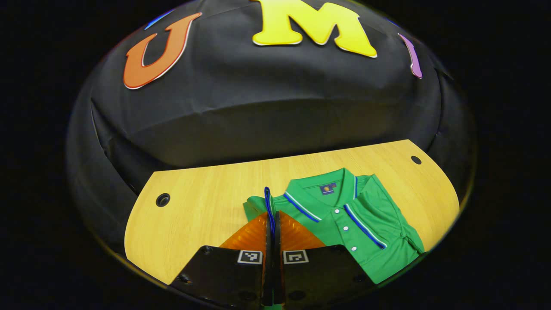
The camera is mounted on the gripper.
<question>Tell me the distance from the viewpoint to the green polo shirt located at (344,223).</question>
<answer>20.0 cm</answer>
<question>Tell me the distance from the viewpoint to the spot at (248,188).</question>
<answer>30.2 cm</answer>
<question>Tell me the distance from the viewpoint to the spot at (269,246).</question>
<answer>7.9 cm</answer>
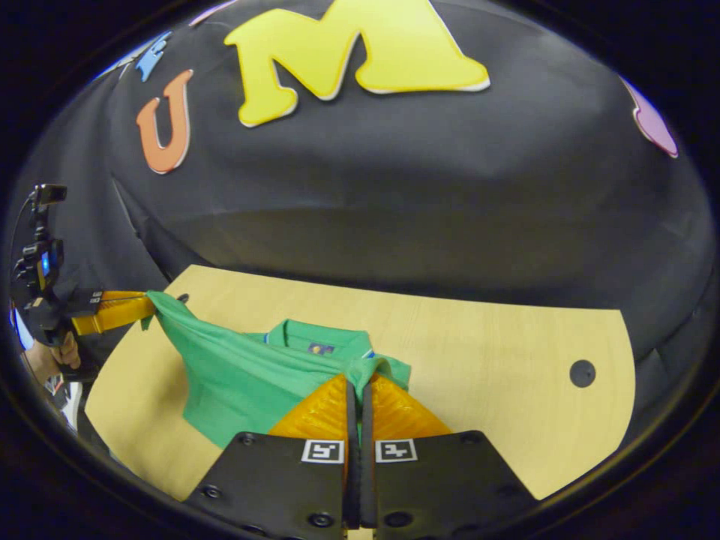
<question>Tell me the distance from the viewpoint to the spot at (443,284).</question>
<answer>39.0 cm</answer>
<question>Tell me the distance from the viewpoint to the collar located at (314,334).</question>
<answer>37.0 cm</answer>
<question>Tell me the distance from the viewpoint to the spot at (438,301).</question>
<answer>39.4 cm</answer>
